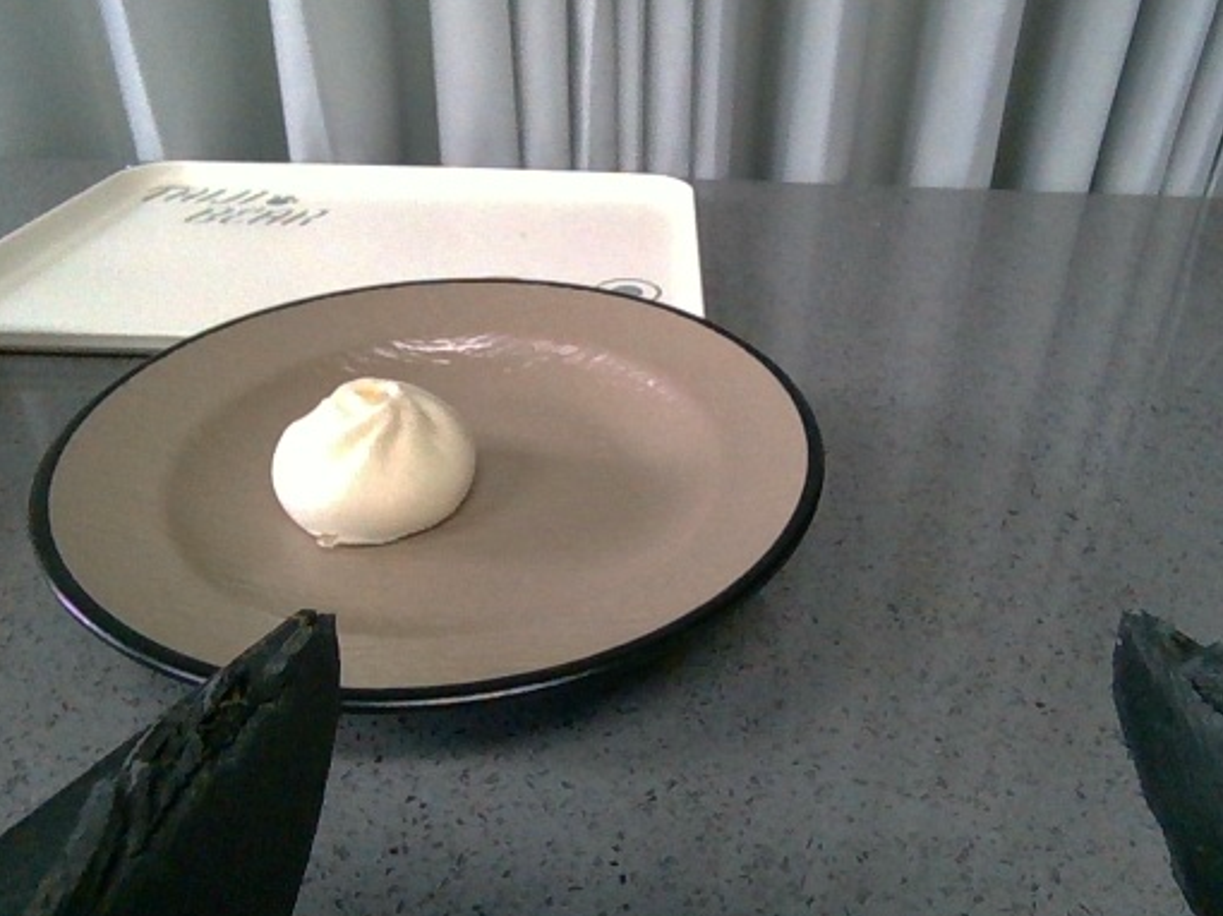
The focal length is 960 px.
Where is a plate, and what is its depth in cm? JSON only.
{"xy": [653, 463], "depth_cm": 31.8}
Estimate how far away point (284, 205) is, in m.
0.628
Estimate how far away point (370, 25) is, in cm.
67.3
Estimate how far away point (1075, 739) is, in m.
0.253
